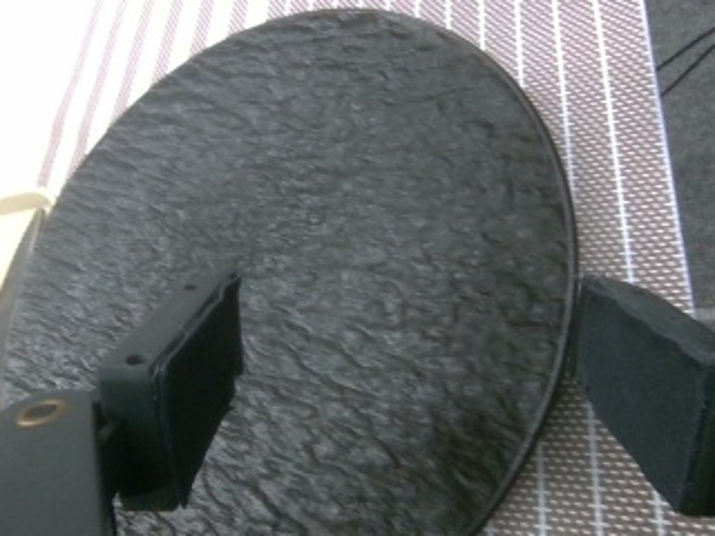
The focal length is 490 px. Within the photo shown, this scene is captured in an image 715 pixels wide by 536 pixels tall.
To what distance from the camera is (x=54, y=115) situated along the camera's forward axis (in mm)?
281

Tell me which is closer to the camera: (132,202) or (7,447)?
(7,447)

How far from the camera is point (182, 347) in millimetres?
73

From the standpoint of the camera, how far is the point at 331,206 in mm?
166

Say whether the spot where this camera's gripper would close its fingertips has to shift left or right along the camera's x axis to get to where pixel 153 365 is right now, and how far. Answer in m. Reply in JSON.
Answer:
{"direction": "left", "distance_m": 0.038}

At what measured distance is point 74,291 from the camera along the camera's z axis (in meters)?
0.194

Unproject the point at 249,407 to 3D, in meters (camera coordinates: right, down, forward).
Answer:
(-0.034, 0.044, 0.153)

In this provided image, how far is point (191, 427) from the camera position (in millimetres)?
75

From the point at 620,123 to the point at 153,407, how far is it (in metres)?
0.150

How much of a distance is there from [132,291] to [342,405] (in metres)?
0.100

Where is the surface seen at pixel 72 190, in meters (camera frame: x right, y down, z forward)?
(-0.121, -0.033, 0.207)

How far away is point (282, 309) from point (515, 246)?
0.077m

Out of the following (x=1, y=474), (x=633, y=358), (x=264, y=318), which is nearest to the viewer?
(x=1, y=474)

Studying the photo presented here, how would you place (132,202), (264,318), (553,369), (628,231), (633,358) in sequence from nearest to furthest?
(633,358) < (553,369) < (628,231) < (264,318) < (132,202)

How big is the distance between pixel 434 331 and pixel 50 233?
16.8 cm

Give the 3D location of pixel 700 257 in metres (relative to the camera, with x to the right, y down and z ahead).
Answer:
(0.492, -0.014, 0.687)

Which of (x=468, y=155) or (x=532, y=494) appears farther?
(x=468, y=155)

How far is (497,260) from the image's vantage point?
13.0 cm

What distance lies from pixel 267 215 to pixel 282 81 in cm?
5.4

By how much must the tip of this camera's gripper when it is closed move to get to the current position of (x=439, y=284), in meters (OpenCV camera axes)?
(0.014, -0.002, 0.026)

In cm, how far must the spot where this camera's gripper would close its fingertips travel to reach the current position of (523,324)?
3.3

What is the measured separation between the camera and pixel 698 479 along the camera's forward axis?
64 millimetres

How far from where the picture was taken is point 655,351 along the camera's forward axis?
0.071 m

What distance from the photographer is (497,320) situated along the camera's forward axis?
12.5 cm

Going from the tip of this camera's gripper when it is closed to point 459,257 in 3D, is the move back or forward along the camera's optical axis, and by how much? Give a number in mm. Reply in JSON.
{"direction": "forward", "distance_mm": 25}

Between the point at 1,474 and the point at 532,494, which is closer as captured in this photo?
the point at 1,474

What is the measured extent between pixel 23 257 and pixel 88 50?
0.448 feet
